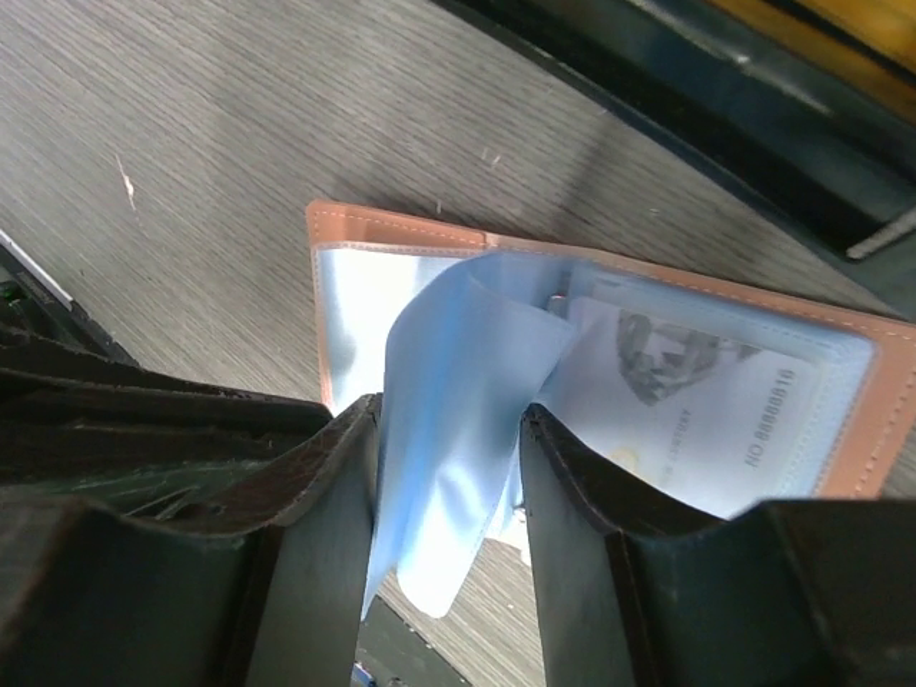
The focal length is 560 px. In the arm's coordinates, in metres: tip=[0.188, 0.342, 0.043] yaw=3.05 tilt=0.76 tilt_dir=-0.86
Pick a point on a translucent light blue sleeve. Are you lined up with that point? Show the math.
Translucent light blue sleeve: pixel (475, 344)
Going straight down, the gripper lands at: (449, 410)
Error right in the picture ≈ 0.008 m
Error up in the picture ≈ 0.020 m
Picture right, in the arm's axes = (cos(yaw), sin(yaw)) = (cos(3.05), sin(3.05)) = (-0.996, 0.091)
Picture up, in the arm's axes = (-sin(yaw), cos(yaw)) = (-0.091, -0.996)
Move = error right × picture right + error up × picture up = 0.008 × (-0.996, 0.091) + 0.020 × (-0.091, -0.996) = (-0.010, -0.019) m
New position = tip + move = (0.188, 0.342) + (-0.010, -0.019) = (0.178, 0.323) m
Distance to move = √((-0.010)² + (-0.019)²) = 0.021 m
Lined up (within 0.02 m)? 0.021 ≥ 0.02, so no
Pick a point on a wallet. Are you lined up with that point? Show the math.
Wallet: pixel (736, 394)
Going straight down, the gripper lands at: (449, 410)
Error right in the picture ≈ 0.065 m
Error up in the picture ≈ 0.013 m
Picture right, in the arm's axes = (cos(yaw), sin(yaw)) = (cos(3.05), sin(3.05)) = (-0.996, 0.091)
Picture up, in the arm's axes = (-sin(yaw), cos(yaw)) = (-0.091, -0.996)
Move = error right × picture right + error up × picture up = 0.065 × (-0.996, 0.091) + 0.013 × (-0.091, -0.996) = (-0.066, -0.007) m
New position = tip + move = (0.188, 0.342) + (-0.066, -0.007) = (0.122, 0.335) m
Distance to move = √((-0.066)² + (-0.007)²) = 0.066 m
Lined up (within 0.02 m)? 0.066 ≥ 0.02, so no
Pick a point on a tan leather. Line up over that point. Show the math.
Tan leather: pixel (882, 415)
Going straight down, the gripper lands at: (449, 410)
Error right in the picture ≈ 0.093 m
Error up in the picture ≈ 0.015 m
Picture right, in the arm's axes = (cos(yaw), sin(yaw)) = (cos(3.05), sin(3.05)) = (-0.996, 0.091)
Picture up, in the arm's axes = (-sin(yaw), cos(yaw)) = (-0.091, -0.996)
Move = error right × picture right + error up × picture up = 0.093 × (-0.996, 0.091) + 0.015 × (-0.091, -0.996) = (-0.094, -0.006) m
New position = tip + move = (0.188, 0.342) + (-0.094, -0.006) = (0.094, 0.336) m
Distance to move = √((-0.094)² + (-0.006)²) = 0.094 m
Lined up before moving (within 0.02 m)? 0.094 ≥ 0.02, so no
